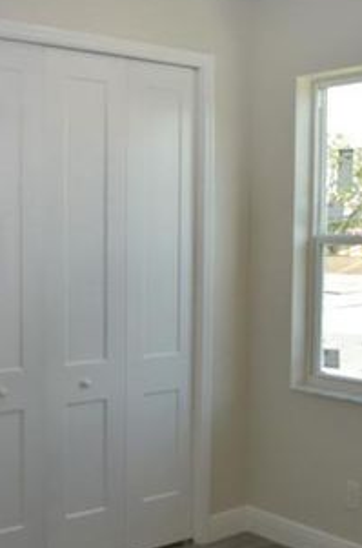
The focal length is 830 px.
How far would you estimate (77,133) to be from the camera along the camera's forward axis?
11.9 feet

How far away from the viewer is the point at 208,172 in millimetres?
4052

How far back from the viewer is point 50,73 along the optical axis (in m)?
3.52

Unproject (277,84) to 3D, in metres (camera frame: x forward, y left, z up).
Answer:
(4.15, -0.47, 0.93)

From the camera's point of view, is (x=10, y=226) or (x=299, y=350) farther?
(x=299, y=350)

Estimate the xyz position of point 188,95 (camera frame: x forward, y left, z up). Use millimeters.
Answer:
(4011, -32, 853)

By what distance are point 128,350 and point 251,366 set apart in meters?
0.77

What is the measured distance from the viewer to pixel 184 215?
4.03 meters

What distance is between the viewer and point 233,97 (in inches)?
165

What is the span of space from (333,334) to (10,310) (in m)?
1.59

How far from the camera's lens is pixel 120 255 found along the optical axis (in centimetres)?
379

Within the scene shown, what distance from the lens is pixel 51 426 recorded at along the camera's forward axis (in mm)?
3606

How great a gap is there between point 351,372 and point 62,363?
4.52 ft

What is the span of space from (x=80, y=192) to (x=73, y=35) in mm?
665

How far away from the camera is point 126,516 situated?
3886mm

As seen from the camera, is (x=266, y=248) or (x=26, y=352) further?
(x=266, y=248)

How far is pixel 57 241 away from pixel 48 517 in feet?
3.98

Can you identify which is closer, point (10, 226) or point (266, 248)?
point (10, 226)

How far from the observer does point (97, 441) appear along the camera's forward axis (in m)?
3.77

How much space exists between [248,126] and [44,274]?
1381 millimetres

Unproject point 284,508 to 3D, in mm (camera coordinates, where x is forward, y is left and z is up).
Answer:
(4166, -513, -1167)
